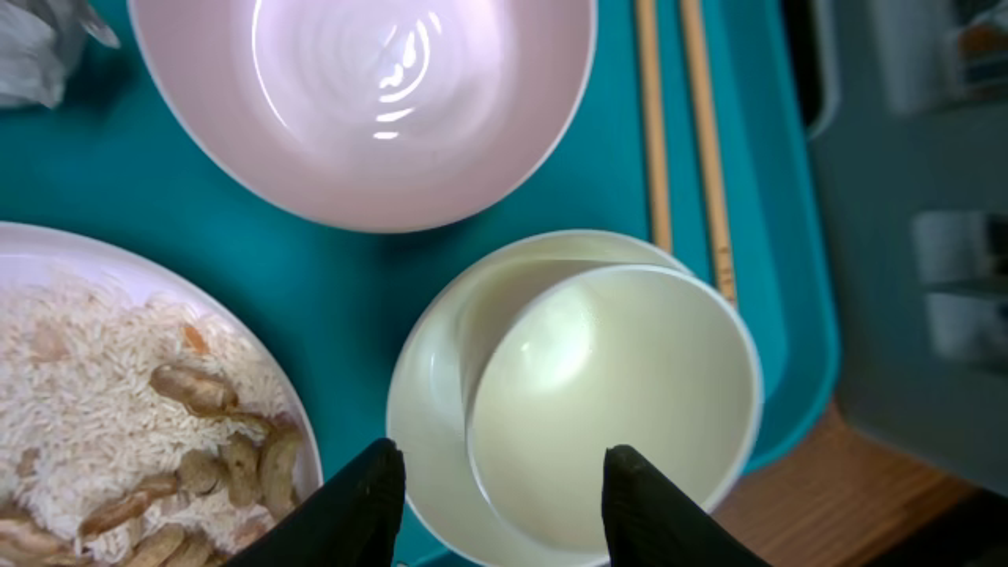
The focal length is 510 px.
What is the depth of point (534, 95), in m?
0.17
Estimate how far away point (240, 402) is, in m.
0.18
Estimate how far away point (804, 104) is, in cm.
20.2
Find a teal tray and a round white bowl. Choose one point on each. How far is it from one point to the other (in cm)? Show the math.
Teal tray: pixel (111, 178), depth ≈ 16.9 cm
Round white bowl: pixel (380, 109), depth ≈ 18.1 cm
Difference in the image plane ≈ 9.1 cm
Depth difference = 18.1 - 16.9 = 1.2 cm
Distance = √(difference in the image plane² + depth difference²) = √(9.1² + 1.2²) = 9.2 cm
